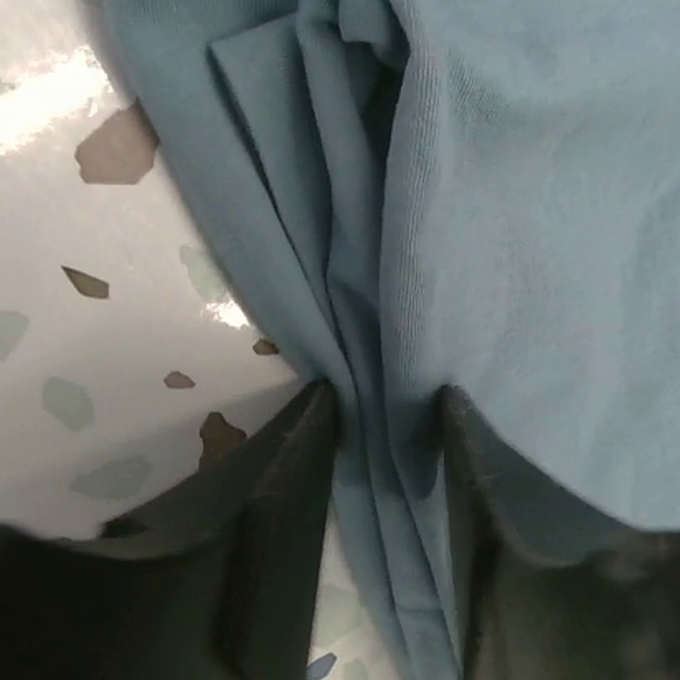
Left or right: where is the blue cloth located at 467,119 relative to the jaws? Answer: right
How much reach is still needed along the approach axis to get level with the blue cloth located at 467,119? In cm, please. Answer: about 3.5cm
